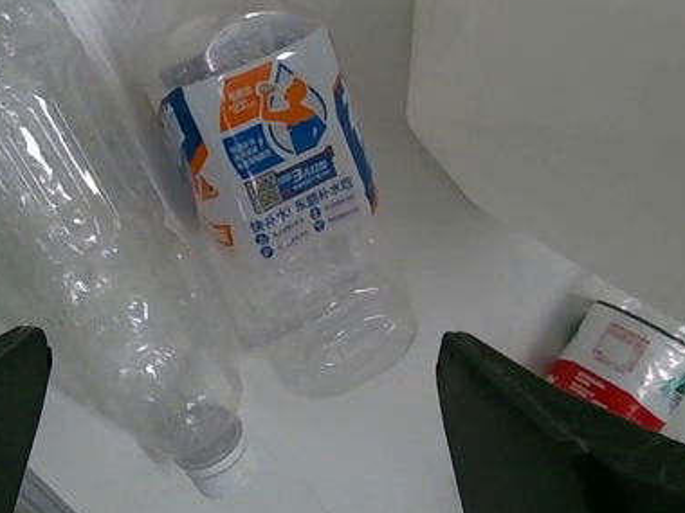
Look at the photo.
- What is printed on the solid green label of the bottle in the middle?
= The label on that bottle is not solid green; it is white, blue and orange.
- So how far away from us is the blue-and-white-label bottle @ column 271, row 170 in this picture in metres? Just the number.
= 0.240
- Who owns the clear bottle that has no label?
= The photo does not show who owns that bottle.
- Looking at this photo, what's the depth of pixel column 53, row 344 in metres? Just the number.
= 0.259
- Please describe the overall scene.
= Two clear plastic bottles lie on a white surface, one bare with a white cap and the other with a colourful printed label. Part of an item with a red and white label is visible at the right, below a large pale object. Dark gripper fingers appear at the lower edges of the view.
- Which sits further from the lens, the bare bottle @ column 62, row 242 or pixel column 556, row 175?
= pixel column 556, row 175
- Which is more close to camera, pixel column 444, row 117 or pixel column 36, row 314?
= pixel column 36, row 314
